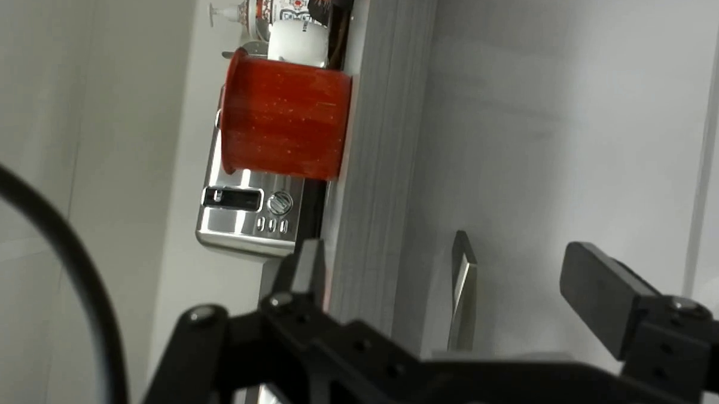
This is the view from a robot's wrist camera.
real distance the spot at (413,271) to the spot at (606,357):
14 cm
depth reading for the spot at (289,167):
30 cm
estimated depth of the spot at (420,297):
28 cm
